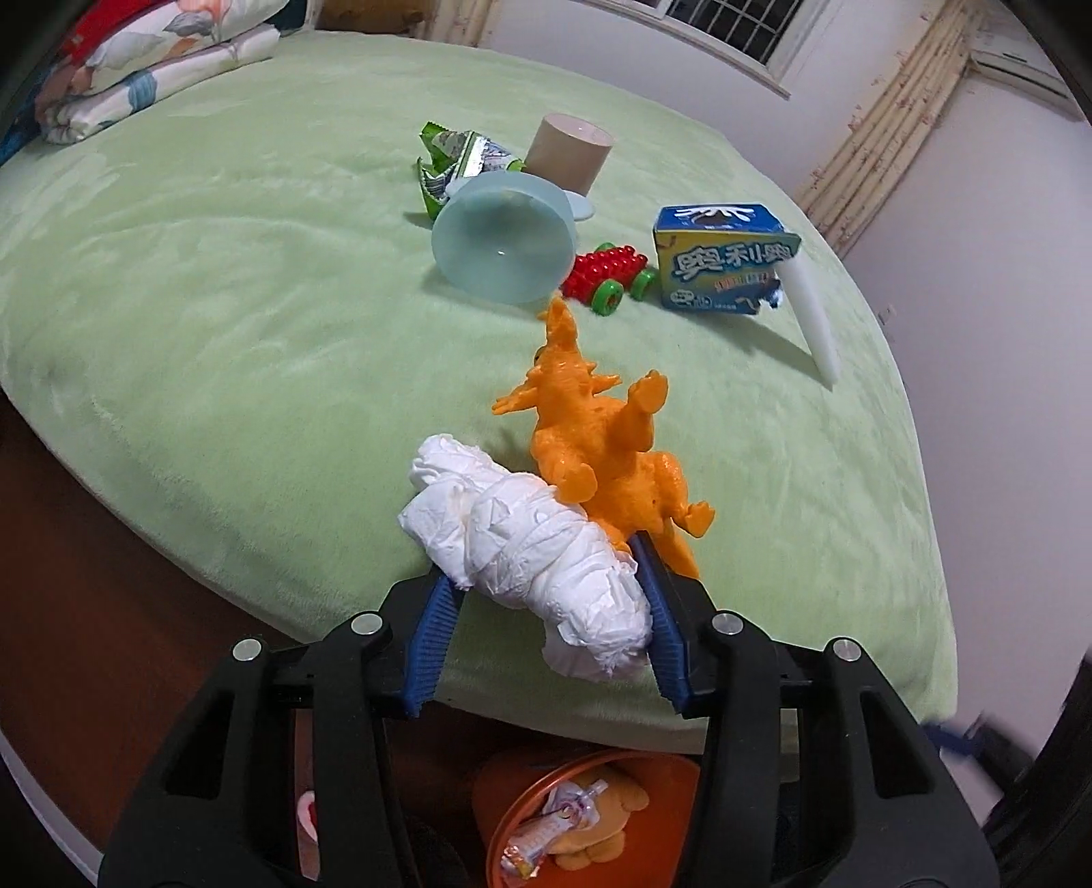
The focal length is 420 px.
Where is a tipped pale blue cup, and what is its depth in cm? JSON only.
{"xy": [505, 239], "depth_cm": 16.3}
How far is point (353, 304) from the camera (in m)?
0.162
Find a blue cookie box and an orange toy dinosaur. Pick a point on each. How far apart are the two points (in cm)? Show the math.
Blue cookie box: pixel (723, 259), depth ≈ 20.7 cm
Orange toy dinosaur: pixel (601, 445), depth ≈ 10.6 cm
Gap across the image ≈ 13.4 cm
Depth gap = 20.7 − 10.6 = 10.1 cm
Total distance = √(gap across the image² + depth gap²) = √(13.4² + 10.1²) = 16.8 cm
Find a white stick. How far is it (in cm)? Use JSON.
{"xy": [811, 315], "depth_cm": 22.1}
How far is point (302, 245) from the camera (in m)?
0.173
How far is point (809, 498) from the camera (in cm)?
18.5
